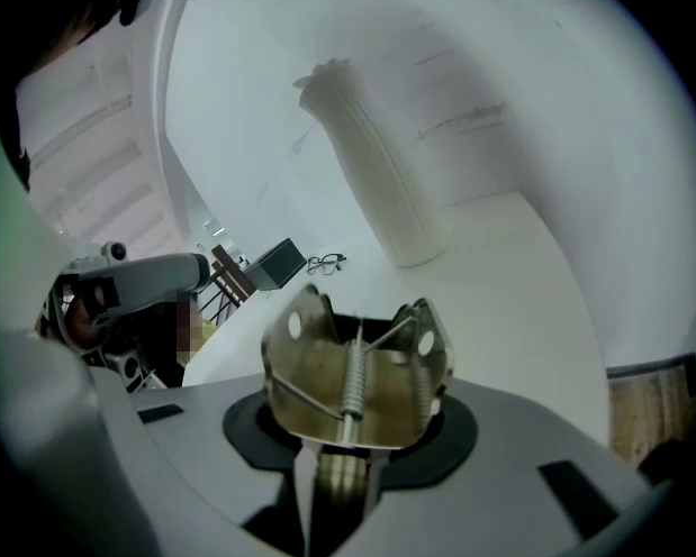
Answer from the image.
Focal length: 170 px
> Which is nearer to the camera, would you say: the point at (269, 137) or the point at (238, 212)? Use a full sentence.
From the camera's viewpoint, the closer of the point at (269, 137) and the point at (238, 212) is the point at (269, 137).
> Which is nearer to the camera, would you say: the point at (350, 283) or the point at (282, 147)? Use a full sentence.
From the camera's viewpoint, the closer of the point at (350, 283) and the point at (282, 147) is the point at (350, 283).
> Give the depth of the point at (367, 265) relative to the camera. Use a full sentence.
The camera is separated from the point at (367, 265) by 28.7cm.
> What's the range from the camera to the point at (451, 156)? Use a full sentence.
The z-distance from the camera to the point at (451, 156) is 22.8cm.
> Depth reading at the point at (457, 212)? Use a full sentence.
Relative to the camera, the point at (457, 212) sits at a depth of 25.5cm.
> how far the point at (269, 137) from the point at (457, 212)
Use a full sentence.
Going straight from the point at (269, 137) to the point at (457, 212) covers 52.2cm.
